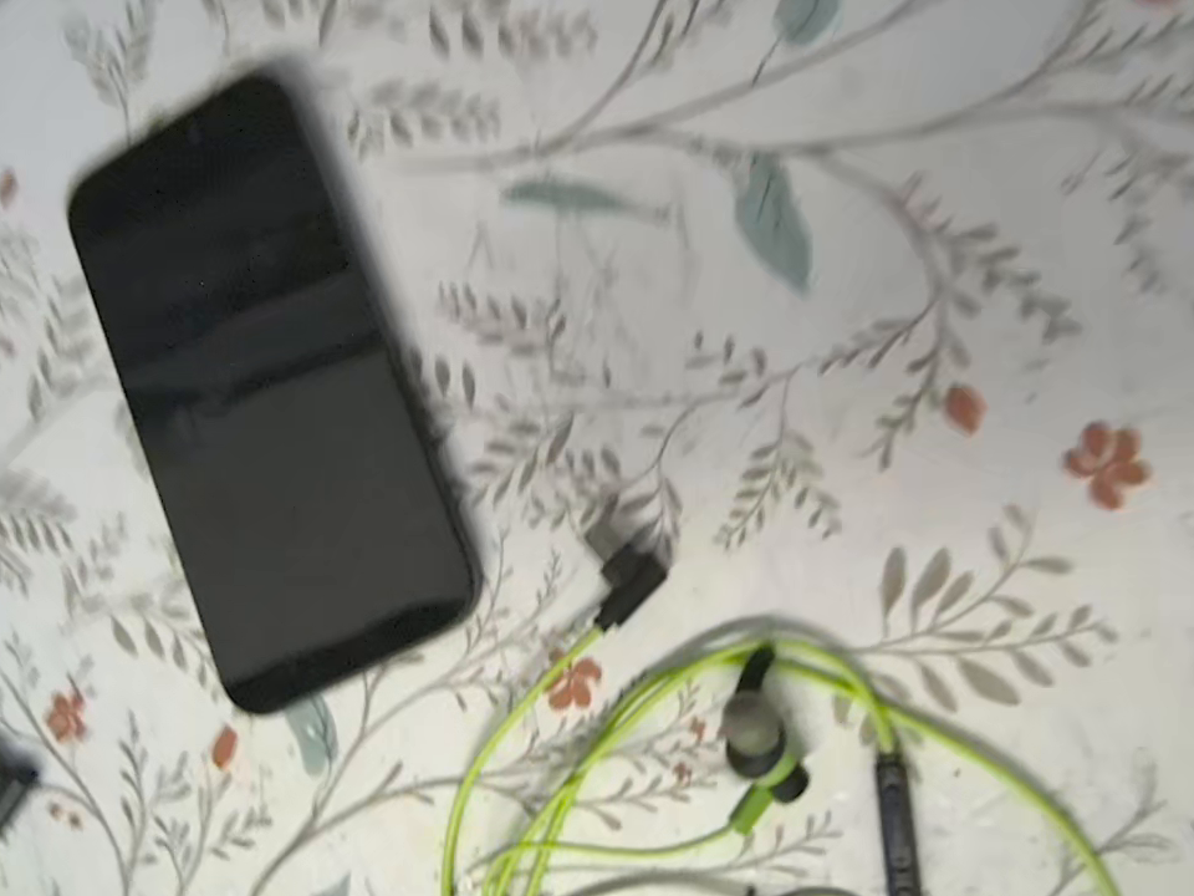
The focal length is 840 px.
Query: Estimate depth: the phone located at (282, 427). Roughly is fine.
Result: approximately 8 inches
Query: Length of the phone located at (282, 427) (longest side)? Roughly is fine.
Result: approximately 6 inches
